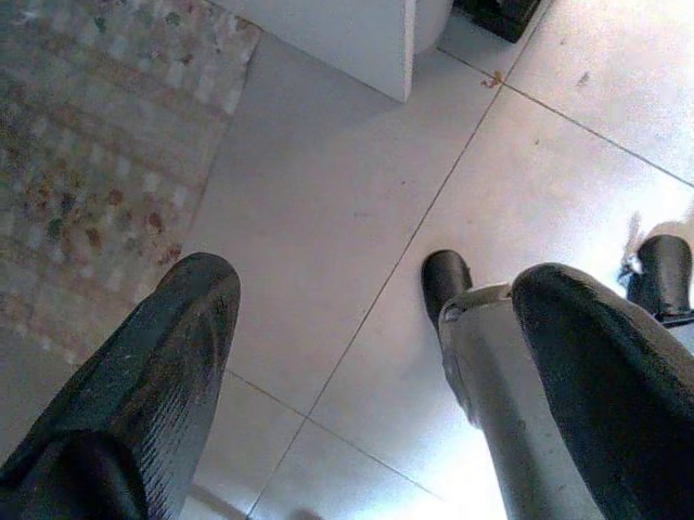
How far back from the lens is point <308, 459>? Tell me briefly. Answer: From where the picture was taken, point <308, 459> is about 72.1cm away.
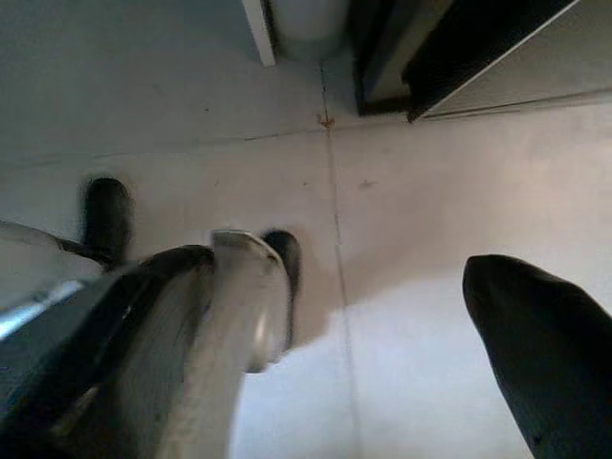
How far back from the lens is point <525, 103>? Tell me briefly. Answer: From where the picture was taken, point <525, 103> is about 58.8cm away.
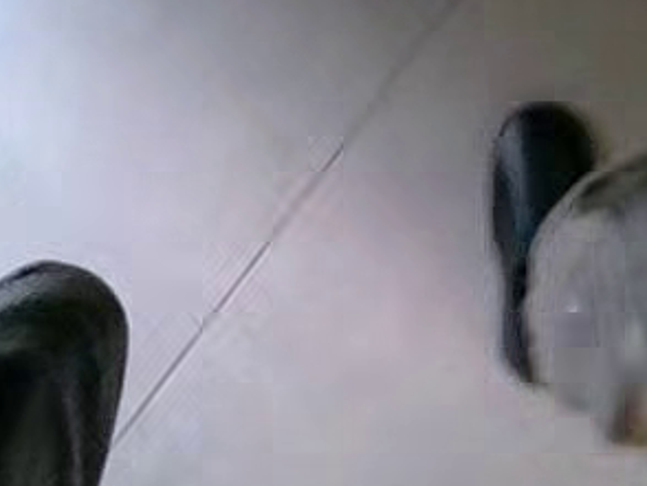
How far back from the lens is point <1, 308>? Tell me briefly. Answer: From where the picture was taken, point <1, 308> is about 9.0cm away.
